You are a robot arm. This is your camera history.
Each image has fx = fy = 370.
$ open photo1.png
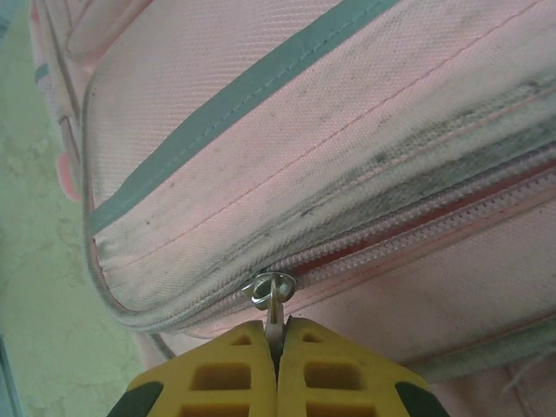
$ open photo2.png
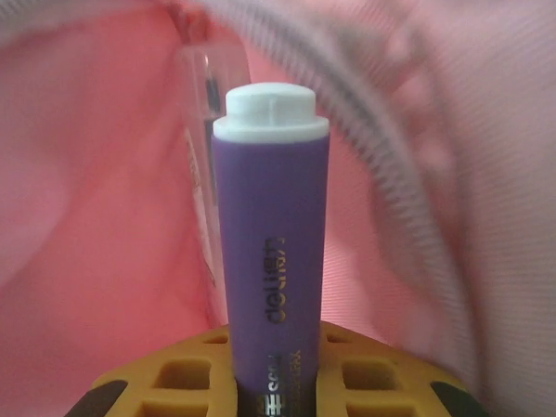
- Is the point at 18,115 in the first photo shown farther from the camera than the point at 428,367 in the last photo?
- Yep
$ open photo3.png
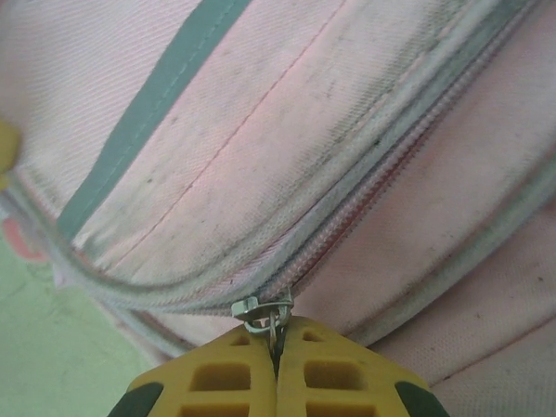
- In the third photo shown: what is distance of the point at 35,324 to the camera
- 28.5 cm
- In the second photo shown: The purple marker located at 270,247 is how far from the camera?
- 5.2 cm
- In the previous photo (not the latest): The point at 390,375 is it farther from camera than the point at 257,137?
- Yep
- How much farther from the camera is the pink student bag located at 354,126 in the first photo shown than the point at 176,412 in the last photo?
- 4.3 cm
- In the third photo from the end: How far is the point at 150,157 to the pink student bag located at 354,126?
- 8.5 cm
